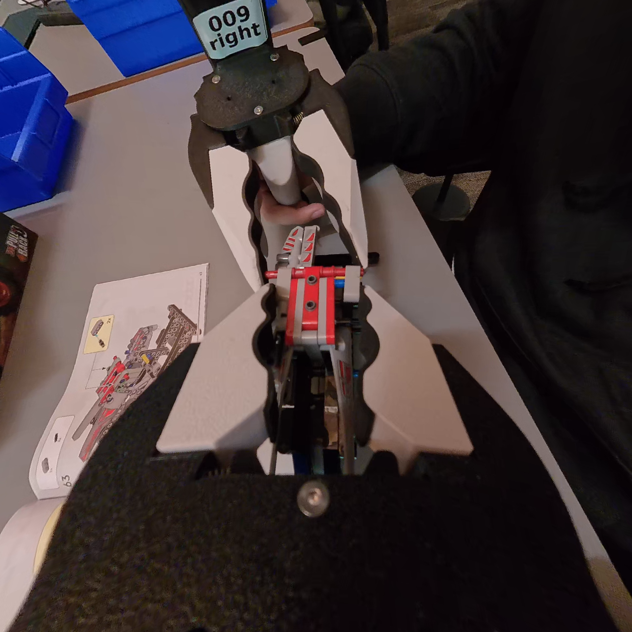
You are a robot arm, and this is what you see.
In terms of depth, which comes first from the camera: the partly built lego vehicle at [311, 307] or the table at [137, 191]? Use a full sentence.
Answer: Comparing the partly built lego vehicle at [311, 307] with the table at [137, 191], the nearer to the camera is the partly built lego vehicle.
Is the spot at [197, 318] less than 50 cm from the camera? True or false?
Answer: true
Is it the case that the spot at [491, 140] is closer to the camera than the spot at [440, 233]? True or false?
Answer: true
depth of the spot at [152, 344]
Measure in cm. Use a full sentence.
Answer: The depth of the spot at [152, 344] is 24.5 cm.
Tell me the distance from the viewpoint to the spot at [498, 149]. Measure in cm. Use a full sentence.
Answer: The spot at [498, 149] has a depth from the camera of 27.9 cm.
The spot at [152, 344] from the spot at [498, 149], distance in cm? Use a full sentence.
Answer: Taking depth into account, the spot at [152, 344] and the spot at [498, 149] are 39.9 cm apart.
